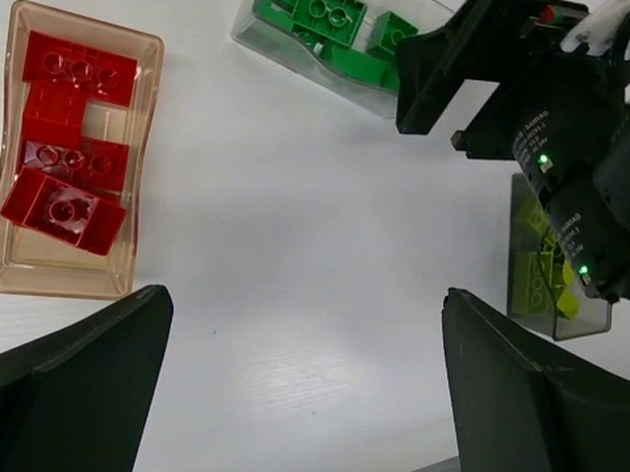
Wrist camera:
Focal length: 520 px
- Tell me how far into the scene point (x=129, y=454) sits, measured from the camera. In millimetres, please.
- The camera is 121 mm from point (x=129, y=454).
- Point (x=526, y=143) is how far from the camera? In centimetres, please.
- Close to 27.1 cm.
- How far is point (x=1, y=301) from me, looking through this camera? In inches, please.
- It's roughly 13.4 in from the lens.
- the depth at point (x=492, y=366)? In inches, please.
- Point (x=492, y=366) sits about 3.8 in away.
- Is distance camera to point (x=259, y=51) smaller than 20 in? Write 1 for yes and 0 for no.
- 1
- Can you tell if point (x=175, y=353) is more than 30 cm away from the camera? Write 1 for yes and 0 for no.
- 1
